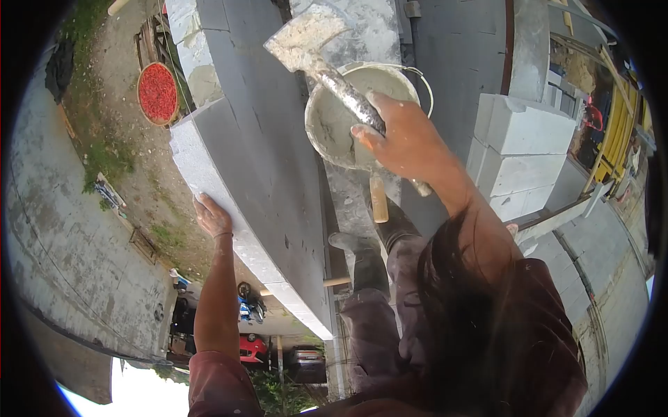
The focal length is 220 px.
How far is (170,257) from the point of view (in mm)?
4444

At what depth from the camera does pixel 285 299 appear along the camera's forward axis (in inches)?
32.75

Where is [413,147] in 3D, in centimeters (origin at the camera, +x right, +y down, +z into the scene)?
(8.2, -6.2, 21.0)

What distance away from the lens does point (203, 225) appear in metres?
0.462

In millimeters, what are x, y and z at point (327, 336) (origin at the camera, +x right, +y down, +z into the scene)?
(-59, 924, 1312)

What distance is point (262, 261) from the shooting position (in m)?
0.634

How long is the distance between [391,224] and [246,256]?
0.445m

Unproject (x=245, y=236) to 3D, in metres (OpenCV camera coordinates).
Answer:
(-0.249, 0.083, 0.549)

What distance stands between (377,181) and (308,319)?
2.962 ft

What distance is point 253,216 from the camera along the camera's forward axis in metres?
0.560

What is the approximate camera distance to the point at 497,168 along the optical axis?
642 millimetres

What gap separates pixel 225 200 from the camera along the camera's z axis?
18.30 inches

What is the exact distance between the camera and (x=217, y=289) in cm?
34.7

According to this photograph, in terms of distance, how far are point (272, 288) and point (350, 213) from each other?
0.472 meters

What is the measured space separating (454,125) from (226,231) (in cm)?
225.3

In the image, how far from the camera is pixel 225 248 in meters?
0.452
